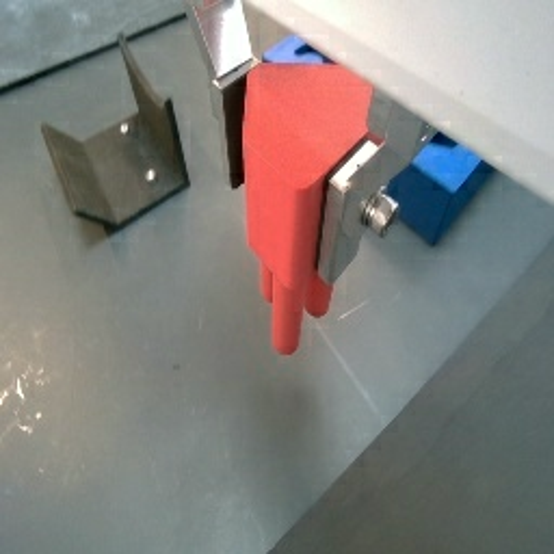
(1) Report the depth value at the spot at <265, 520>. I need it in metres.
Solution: 0.209 m
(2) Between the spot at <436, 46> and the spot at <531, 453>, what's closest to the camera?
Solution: The spot at <436, 46>
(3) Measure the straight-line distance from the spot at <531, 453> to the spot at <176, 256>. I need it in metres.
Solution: 0.267 m
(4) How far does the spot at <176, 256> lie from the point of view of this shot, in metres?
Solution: 0.306 m
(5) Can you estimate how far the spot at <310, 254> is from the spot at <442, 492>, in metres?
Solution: 0.118 m
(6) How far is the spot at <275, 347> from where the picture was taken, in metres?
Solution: 0.182 m
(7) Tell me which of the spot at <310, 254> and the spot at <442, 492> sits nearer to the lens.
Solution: The spot at <310, 254>
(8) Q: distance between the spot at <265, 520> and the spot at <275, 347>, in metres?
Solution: 0.090 m
